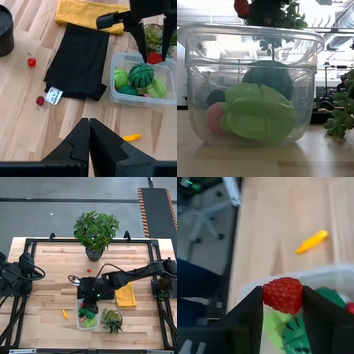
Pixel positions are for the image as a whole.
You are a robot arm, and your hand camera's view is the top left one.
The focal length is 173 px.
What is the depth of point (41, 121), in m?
0.44
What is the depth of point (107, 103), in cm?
46.8
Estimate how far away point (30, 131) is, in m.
0.43
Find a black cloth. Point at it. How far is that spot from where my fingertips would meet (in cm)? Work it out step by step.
Where the fingertips would meet: pixel (92, 127), depth: about 11.0 cm
Black cloth: pixel (80, 63), depth: about 49.9 cm
Forward = object depth - fingertip depth = 49.9 - 11.0 = 38.9 cm
Right of the fingertips: about 0.3 cm
Down from the fingertips: about -11.7 cm
Straight-line distance = sqrt(forward^2 + right^2 + down^2) = sqrt(38.9^2 + 0.3^2 + (-11.7)^2) = 40.6 cm
